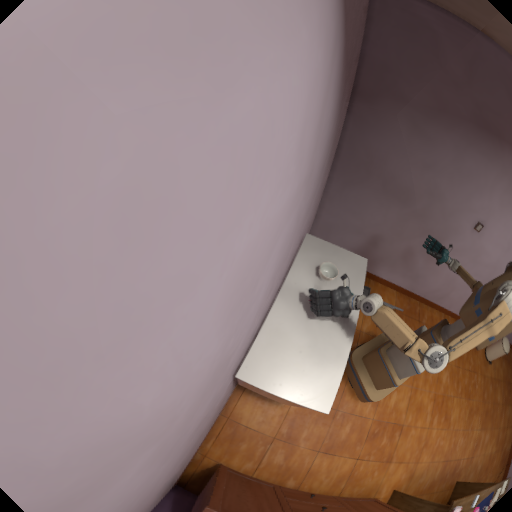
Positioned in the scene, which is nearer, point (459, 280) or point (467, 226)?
point (467, 226)

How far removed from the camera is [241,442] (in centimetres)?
109.9

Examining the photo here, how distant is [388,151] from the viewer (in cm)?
115.5

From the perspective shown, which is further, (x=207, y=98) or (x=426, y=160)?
(x=426, y=160)

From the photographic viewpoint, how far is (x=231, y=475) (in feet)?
2.645

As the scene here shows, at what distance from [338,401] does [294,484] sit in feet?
2.629

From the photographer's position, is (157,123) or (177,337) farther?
(177,337)

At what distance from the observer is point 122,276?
0.079 meters

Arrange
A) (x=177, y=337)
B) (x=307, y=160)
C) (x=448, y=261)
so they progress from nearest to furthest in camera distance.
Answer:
1. (x=177, y=337)
2. (x=307, y=160)
3. (x=448, y=261)

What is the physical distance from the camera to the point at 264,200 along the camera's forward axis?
23.1 centimetres

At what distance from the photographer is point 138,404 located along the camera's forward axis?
121mm

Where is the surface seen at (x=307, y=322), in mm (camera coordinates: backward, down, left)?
(-891, 301, -233)

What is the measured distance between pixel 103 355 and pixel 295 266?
3.428ft

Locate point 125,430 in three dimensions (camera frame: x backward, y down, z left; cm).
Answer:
(-10.7, 14.9, 11.1)

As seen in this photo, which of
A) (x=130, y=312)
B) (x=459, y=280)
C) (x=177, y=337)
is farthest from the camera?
(x=459, y=280)

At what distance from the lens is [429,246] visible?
3.771 ft

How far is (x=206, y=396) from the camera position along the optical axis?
395 mm

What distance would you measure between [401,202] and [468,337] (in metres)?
1.298

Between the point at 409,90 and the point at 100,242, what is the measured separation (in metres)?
1.642

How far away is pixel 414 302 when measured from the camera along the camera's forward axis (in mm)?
1919

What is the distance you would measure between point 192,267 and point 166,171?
0.074 meters

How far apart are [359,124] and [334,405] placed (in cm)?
213.8

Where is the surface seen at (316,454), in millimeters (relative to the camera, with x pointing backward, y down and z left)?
(-1031, 1526, -465)
